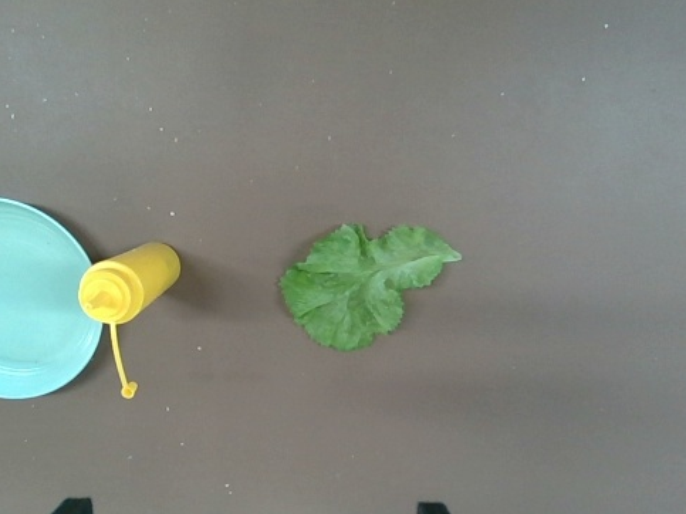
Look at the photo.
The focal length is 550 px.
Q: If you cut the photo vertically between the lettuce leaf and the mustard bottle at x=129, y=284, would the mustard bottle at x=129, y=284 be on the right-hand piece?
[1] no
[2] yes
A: [1]
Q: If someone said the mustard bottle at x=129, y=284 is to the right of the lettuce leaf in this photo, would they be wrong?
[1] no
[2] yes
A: [2]
